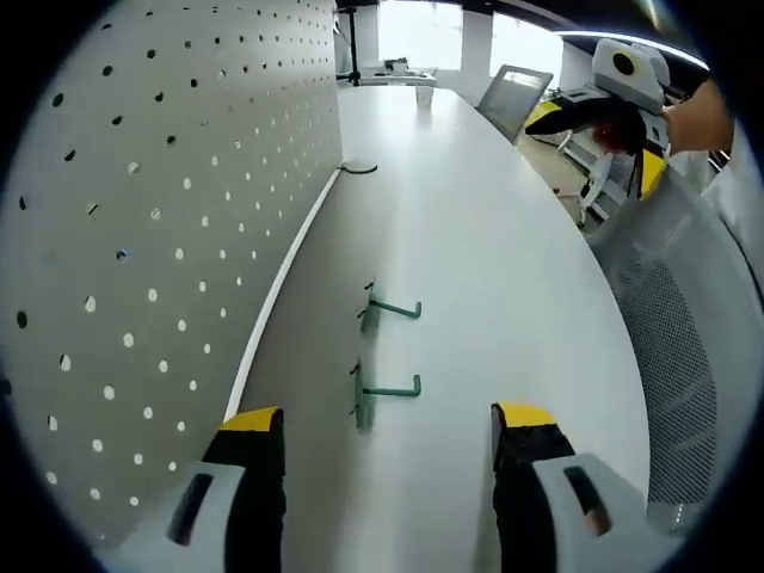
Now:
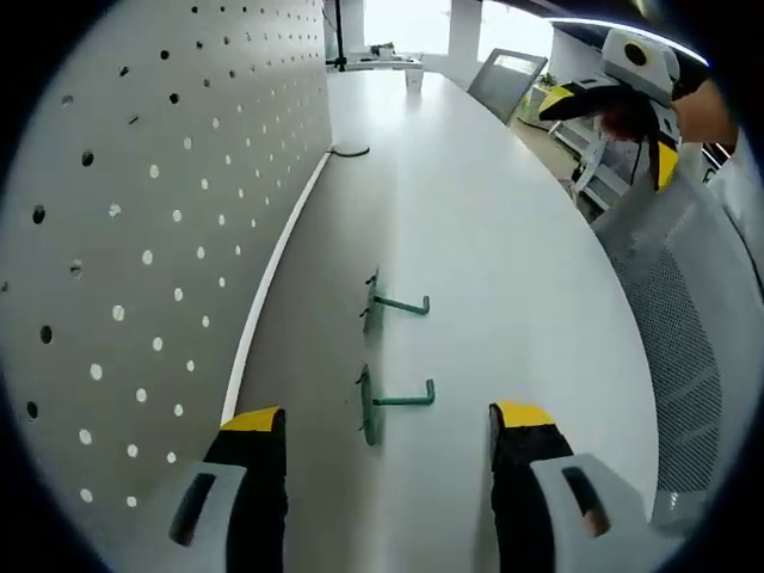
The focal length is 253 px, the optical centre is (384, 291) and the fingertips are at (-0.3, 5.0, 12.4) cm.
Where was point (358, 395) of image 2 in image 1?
[352, 385]
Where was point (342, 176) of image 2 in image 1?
[350, 192]
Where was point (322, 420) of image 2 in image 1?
[318, 406]
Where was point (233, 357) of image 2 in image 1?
[238, 362]
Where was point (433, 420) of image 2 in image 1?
[420, 411]
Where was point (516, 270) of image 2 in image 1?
[508, 280]
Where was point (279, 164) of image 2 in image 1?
[292, 180]
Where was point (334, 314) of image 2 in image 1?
[335, 316]
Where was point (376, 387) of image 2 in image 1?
[367, 378]
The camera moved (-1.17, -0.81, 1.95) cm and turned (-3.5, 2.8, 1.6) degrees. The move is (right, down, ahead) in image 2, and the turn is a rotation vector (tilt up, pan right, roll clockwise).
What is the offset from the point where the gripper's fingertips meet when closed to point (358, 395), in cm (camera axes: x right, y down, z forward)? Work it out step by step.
Same point in image 1: (352, 385)
Lens distortion: small
Corrected for the turn = (352, 385) rotated by (3.5, -2.8, -1.6) degrees = (343, 369)
Disparity in y = 369 - 395 = -26 px
Pixels from centre = 369 - 291 = 78 px
Depth = (focal length × move down - pixels from centre × move ahead) / disparity = (253 × (-0.81) - 78 × 1.95) / (-26) = (-204.93 - 152.1) / (-26) = -357.03 / (-26) = 13.7 cm
Right of the camera ≈ -1.5 cm
Down from the camera ≈ 6.0 cm
Offset = (right, down, depth) - fingertips = (-1.5, 6.0, 13.7) - (-0.3, 5.0, 12.4) = (-1.2, 1.0, 1.3) cm
Between the fingers? maybe
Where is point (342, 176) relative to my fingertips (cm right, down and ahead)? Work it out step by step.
Same point in image 1: (350, 192)
Lens distortion: small
Corrected for the turn = (350, 192) rotated by (3.5, -2.8, -1.6) degrees = (333, 174)
Disparity in x = 333 - 342 = -9 px, too small to triangulate
Depth ≈ 27.9 cm
Right of the camera ≈ -5.2 cm
Down from the camera ≈ -13.9 cm
Offset = (right, down, depth) - fingertips = (-5.2, -13.9, 27.9) - (-0.3, 5.0, 12.4) = (-4.9, -18.9, 15.5) cm
Between the fingers? no
